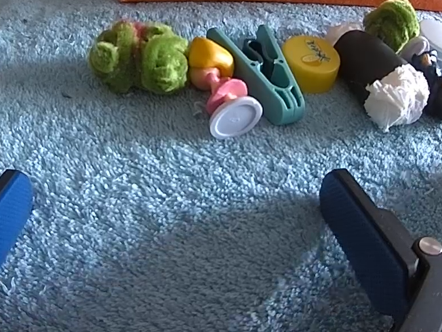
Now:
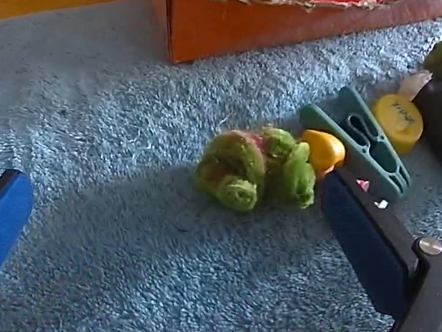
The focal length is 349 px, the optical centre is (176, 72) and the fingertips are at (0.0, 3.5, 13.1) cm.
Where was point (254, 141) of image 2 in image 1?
[134, 24]
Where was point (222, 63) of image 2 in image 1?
[160, 6]
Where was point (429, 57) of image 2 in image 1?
[367, 18]
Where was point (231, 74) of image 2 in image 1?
[164, 12]
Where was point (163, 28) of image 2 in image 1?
out of view
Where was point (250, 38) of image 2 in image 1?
out of view
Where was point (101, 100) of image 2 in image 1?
[55, 16]
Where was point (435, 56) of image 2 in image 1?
[374, 15]
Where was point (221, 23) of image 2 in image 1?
out of view
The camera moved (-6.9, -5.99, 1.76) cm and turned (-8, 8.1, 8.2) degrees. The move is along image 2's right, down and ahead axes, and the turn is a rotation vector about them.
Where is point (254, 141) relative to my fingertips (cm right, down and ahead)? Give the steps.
In image 1: (134, 24)
Lens distortion: small
Without the rotation = (134, 24) rotated by (8, -8.1, -8.2) degrees = (70, -18)
Parallax in x = 70 - 254 = -184 px
Pixels from centre = 70 - 176 = -106 px
Depth = (focal length * move right - pixels from centre * move ahead) / parallax = (349 * (-6.9) - (-106) * 1.76) / (-184) = (-2408.1 - (-186.56)) / (-184) = -2221.54 / (-184) = 12.1 cm
Right of the camera = (x - centre x) * depth / focal length = (254 - 176) * 12.1 / 349 = 2.7 cm
Down from the camera = (y - centre y) * depth / focal length = (141 - 72) * 12.1 / 349 = 2.4 cm
Offset = (right, down, depth) - fingertips = (2.7, 2.4, 12.1) - (0.0, 3.5, 13.1) = (2.7, -1.1, -1.0) cm
Between the fingers? maybe
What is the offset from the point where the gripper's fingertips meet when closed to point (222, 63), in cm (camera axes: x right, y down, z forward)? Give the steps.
In image 1: (160, 6)
Lens distortion: small
Without the rotation = (160, 6) rotated by (8, -8.1, -8.2) degrees = (95, -41)
Parallax in x = 95 - 222 = -127 px
Pixels from centre = 95 - 176 = -81 px
Depth = (focal length * move right - pixels from centre * move ahead) / parallax = (349 * (-6.9) - (-81) * 1.76) / (-127) = (-2408.1 - (-142.56)) / (-127) = -2265.54 / (-127) = 17.8 cm
Right of the camera = (x - centre x) * depth / focal length = (222 - 176) * 17.8 / 349 = 2.3 cm
Down from the camera = (y - centre y) * depth / focal length = (63 - 72) * 17.8 / 349 = -0.5 cm
Offset = (right, down, depth) - fingertips = (2.3, -0.5, 17.8) - (0.0, 3.5, 13.1) = (2.3, -4.0, 4.7) cm
Between the fingers? no
